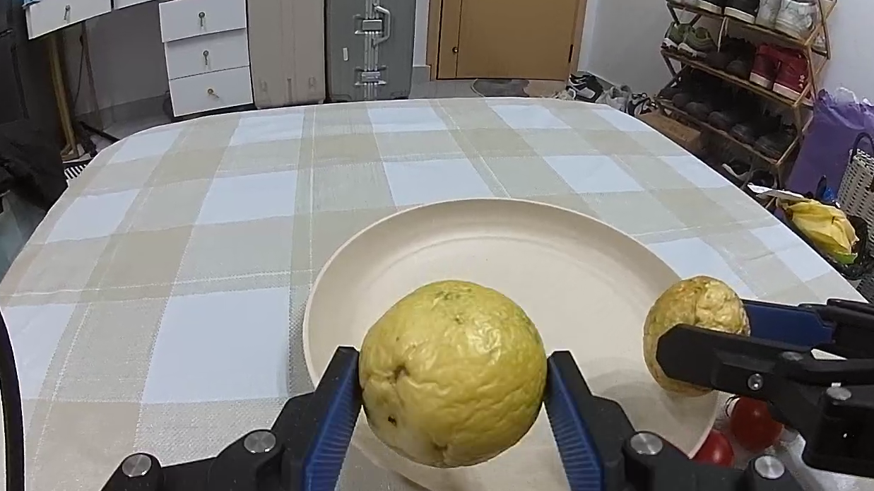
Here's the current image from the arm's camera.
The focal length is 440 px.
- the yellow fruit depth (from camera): 94 millimetres
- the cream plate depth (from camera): 302 millimetres
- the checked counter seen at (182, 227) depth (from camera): 309 millimetres
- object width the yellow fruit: 48 millimetres
